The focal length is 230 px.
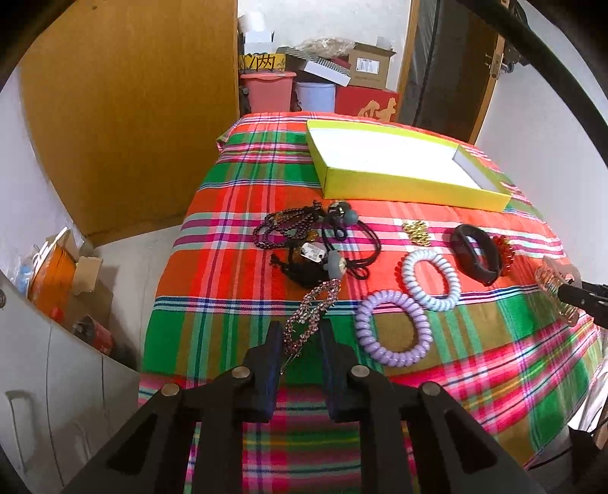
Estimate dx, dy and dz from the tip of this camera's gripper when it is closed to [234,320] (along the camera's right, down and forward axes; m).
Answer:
(-0.041, -0.001, 0.006)

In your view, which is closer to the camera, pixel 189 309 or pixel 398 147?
pixel 189 309

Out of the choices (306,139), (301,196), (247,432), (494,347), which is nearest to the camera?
(247,432)

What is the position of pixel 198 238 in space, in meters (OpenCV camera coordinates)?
(-0.083, -0.021, 0.175)

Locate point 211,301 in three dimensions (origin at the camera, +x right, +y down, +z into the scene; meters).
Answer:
(-0.058, 0.023, 0.143)

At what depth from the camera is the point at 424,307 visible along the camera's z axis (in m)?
0.147

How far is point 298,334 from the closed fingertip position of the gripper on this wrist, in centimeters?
0.5

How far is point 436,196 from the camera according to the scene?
0.707 ft

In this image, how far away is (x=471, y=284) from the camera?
0.529 feet

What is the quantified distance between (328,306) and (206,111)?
0.713 meters

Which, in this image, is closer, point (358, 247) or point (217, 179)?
point (358, 247)

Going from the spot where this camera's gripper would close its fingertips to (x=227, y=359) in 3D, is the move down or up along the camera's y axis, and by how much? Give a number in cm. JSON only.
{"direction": "down", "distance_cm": 1.9}

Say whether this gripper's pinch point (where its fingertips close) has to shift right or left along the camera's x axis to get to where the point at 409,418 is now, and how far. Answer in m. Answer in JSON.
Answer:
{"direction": "right", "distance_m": 0.036}

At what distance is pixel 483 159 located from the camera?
0.374 metres

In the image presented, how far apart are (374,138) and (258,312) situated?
0.994 ft

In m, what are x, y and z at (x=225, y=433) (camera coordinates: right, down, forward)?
(-0.019, 0.043, 0.046)

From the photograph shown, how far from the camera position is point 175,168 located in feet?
2.200

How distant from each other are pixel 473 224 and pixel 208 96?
0.720m

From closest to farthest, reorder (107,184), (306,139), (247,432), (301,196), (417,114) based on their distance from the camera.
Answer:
(247,432)
(301,196)
(306,139)
(107,184)
(417,114)

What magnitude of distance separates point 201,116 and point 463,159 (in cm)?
69.6

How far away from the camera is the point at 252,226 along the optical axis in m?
0.188

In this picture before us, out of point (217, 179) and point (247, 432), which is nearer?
point (247, 432)

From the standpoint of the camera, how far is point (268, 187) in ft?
0.719

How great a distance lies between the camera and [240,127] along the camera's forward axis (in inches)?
13.21

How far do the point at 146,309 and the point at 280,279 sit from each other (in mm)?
716

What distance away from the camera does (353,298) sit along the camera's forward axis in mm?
151

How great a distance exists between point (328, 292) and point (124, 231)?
1.025 m
